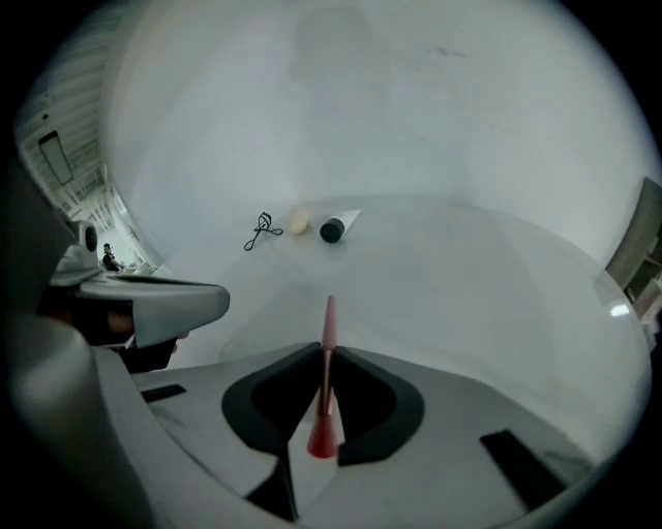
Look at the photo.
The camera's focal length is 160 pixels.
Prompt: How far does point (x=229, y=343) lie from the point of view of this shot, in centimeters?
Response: About 14.3 centimeters.

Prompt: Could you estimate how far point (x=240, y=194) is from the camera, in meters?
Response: About 0.464 meters from the camera.

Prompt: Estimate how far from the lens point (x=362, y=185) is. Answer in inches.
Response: Looks like 13.5 inches.

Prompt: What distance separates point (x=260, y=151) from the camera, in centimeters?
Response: Its depth is about 35.3 centimeters.

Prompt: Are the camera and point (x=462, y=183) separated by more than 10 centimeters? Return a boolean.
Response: True

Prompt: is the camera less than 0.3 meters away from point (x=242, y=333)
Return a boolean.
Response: True

